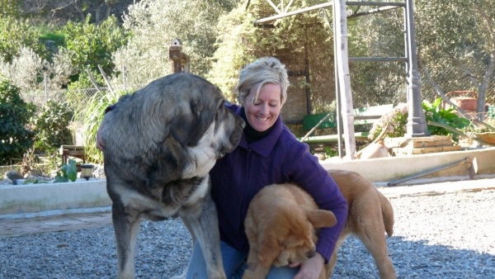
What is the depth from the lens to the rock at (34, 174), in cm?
1059.4
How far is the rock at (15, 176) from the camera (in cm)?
928.1
